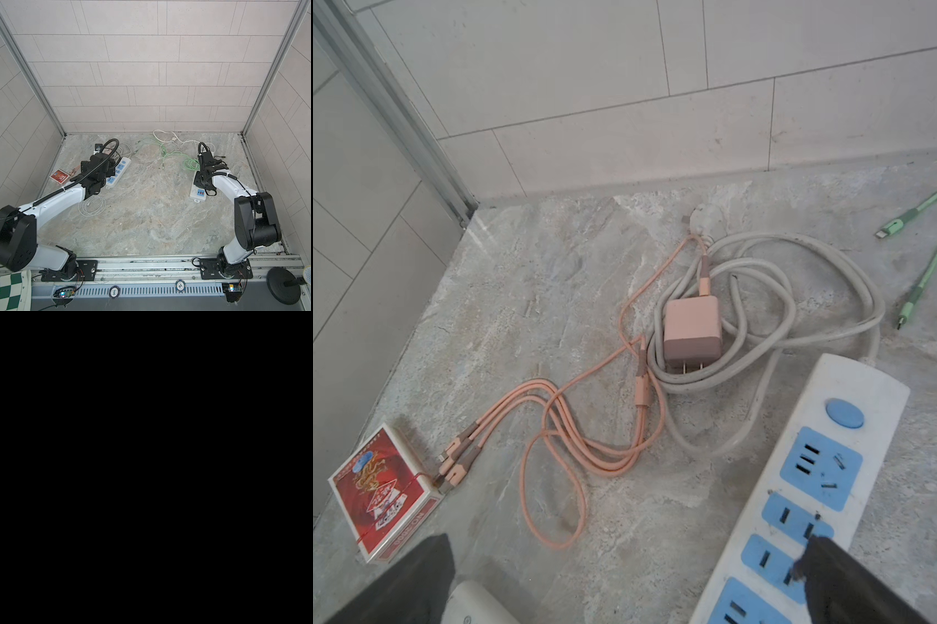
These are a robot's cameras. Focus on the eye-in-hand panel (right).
**Question:** in gripper frame, up/down to the white adapter at [482, 620]? In inches, please. Round it. Write numbers in words.
**Answer:** six inches down

**Question:** Along the approach axis, how far is the red card pack at [382, 492] ahead of the jaws? In inches, please. Round it. Write numbers in words.
**Answer:** five inches

**Question:** Give me the fingertip distance to the dusty pink plug at [692, 333]. In inches, please. Round it. Write numbers in words.
**Answer:** seven inches

**Question:** To grab the red card pack at [382, 492], do I steer left or right?
**Answer:** left

**Question:** Is the white adapter at [482, 620] sitting left or right of the fingertips?
**Answer:** left

